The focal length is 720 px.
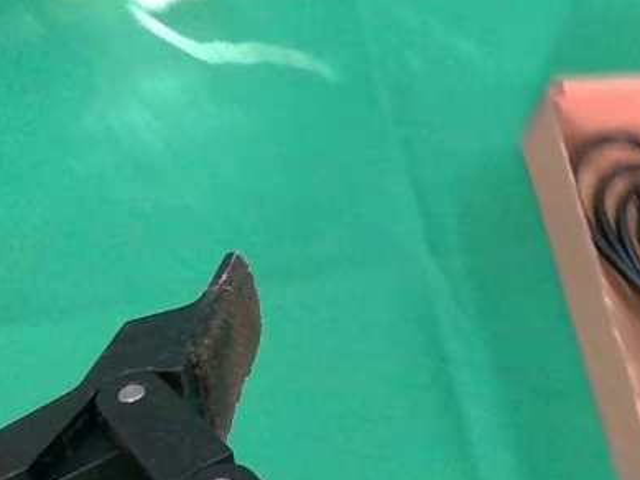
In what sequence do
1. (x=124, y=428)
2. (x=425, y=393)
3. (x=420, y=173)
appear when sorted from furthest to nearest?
1. (x=420, y=173)
2. (x=425, y=393)
3. (x=124, y=428)

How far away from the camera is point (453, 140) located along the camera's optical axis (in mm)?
355

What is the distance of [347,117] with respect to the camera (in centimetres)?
35.7

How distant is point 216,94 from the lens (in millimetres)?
358

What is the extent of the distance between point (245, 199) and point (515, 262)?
0.127 meters

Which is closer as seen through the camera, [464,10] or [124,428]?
[124,428]

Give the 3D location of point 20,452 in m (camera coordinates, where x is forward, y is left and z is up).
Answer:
(0.098, 0.037, -0.027)

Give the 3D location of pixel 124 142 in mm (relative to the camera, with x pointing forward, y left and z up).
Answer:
(342, 86, 45)

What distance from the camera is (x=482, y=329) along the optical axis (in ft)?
1.010

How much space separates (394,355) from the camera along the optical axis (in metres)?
0.301

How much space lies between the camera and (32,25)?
0.369 m

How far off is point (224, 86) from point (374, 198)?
0.308 feet

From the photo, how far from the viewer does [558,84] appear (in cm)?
31.9

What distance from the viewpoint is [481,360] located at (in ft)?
0.987

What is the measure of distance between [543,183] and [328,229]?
106mm

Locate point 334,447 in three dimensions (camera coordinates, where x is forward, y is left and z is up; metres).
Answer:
(0.282, -0.007, -0.081)

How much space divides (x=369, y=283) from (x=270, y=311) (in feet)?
0.144

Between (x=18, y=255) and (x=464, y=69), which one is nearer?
(x=18, y=255)

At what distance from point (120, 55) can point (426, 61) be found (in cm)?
15.2

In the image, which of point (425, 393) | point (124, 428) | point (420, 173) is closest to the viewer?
point (124, 428)

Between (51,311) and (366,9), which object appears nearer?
(51,311)

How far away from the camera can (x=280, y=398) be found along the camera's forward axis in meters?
0.291

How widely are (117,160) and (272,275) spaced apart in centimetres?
8.8
